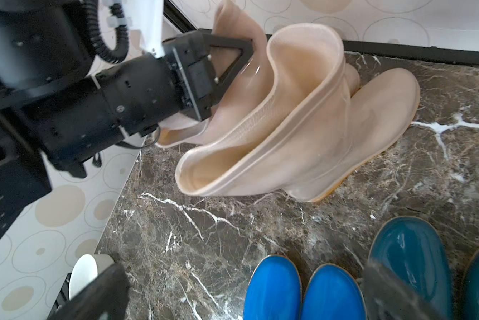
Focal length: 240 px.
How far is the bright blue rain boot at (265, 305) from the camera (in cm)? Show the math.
Physical size ≈ 8.3 cm
Edge pixels: (244, 303), (300, 309)
Size in the image = √((300 - 244)² + (309 - 303)²) = 56 px
Distance from the camera = focal length × physical size / size in the image = 240 × 8.3 / 56 = 35.6 cm
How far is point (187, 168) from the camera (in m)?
0.192
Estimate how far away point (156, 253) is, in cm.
53.0
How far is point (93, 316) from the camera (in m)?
0.075
